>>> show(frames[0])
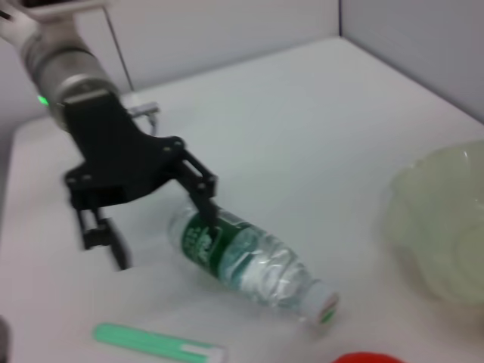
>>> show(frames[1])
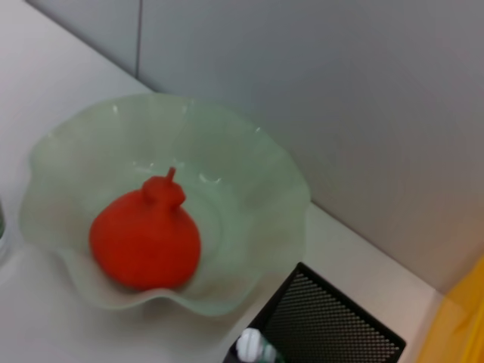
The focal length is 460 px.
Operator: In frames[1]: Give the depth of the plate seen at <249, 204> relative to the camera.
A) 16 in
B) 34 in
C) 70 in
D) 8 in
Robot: A
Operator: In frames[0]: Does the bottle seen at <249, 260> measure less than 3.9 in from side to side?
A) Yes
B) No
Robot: A
